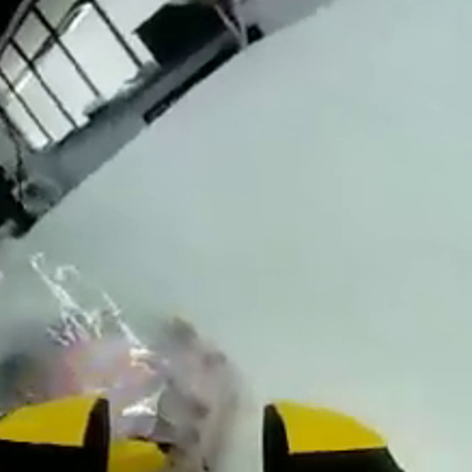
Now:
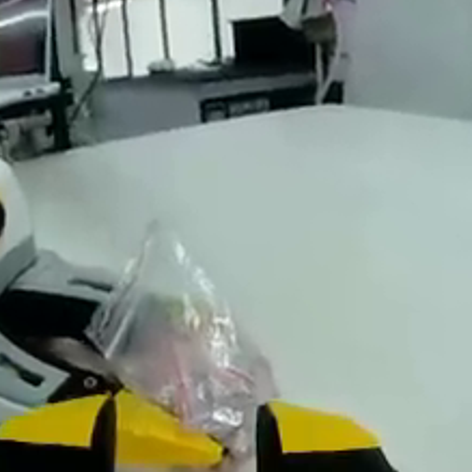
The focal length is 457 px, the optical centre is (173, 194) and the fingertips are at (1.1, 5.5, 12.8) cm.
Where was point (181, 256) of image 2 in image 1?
[66, 275]
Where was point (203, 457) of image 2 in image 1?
[157, 457]
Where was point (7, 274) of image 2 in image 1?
out of view
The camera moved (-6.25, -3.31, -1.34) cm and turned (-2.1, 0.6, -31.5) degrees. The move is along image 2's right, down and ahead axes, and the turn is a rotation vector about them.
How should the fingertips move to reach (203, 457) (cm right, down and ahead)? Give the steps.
Same point in image 1: (157, 457)
Lens distortion: too large to triangulate
Depth ~ 14.5 cm
Right of the camera ~ 1.1 cm
Down from the camera ~ 9.5 cm
From the fingertips = (right, down, depth) - fingertips = (1.1, 9.5, 14.5) - (1.1, 5.5, 12.8) = (0.0, 4.0, 1.7) cm
If I closed now, would that point be between the fingertips? no
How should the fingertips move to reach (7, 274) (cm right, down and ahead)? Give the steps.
Same point in image 1: out of view, so can't triangulate
Depth ~ 20.9 cm
Right of the camera ~ -8.0 cm
Down from the camera ~ 3.9 cm
From the fingertips = (right, down, depth) - fingertips = (-8.0, 3.9, 20.9) - (1.1, 5.5, 12.8) = (-9.1, -1.6, 8.1) cm
If I closed now, would that point be between the fingertips? no
